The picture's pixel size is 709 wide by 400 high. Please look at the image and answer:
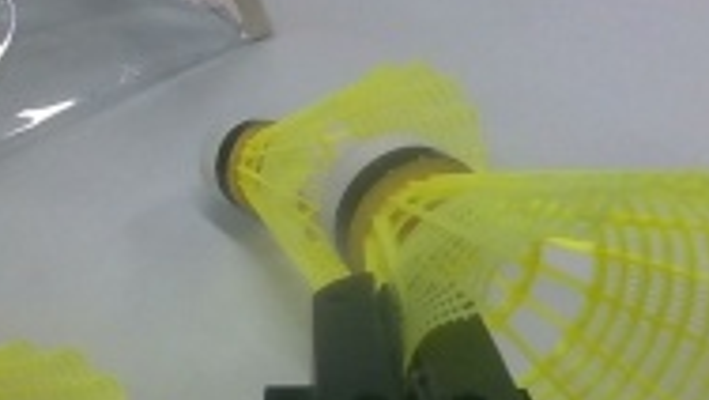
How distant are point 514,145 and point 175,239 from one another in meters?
0.11

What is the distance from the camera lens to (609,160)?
0.26 m

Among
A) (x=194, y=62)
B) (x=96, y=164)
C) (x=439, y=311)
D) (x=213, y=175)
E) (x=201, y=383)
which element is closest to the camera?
(x=439, y=311)

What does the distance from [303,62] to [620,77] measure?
112mm

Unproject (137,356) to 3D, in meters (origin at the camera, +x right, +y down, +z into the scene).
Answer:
(-0.057, 0.041, 0.209)

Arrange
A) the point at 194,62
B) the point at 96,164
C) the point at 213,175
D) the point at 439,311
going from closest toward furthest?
1. the point at 439,311
2. the point at 213,175
3. the point at 96,164
4. the point at 194,62

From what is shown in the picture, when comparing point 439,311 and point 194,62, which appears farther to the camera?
point 194,62

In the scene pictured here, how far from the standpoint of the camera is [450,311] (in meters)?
0.10

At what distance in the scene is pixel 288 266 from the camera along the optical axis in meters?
0.23

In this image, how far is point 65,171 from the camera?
27.2 centimetres

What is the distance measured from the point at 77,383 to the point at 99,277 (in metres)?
0.08

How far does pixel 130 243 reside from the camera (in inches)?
9.56

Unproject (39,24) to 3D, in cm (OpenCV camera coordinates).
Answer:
(-13.3, -7.3, 34.8)

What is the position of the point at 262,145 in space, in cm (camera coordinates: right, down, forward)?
(-2.5, -1.4, 22.4)

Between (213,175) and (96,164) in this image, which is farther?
(96,164)

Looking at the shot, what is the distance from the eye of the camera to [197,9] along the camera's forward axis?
345 mm

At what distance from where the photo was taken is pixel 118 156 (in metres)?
0.28

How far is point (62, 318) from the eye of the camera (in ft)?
0.72

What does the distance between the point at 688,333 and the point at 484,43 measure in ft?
0.64

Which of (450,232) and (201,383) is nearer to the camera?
(450,232)

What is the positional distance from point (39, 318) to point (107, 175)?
0.206 ft

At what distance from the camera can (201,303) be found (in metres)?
0.22
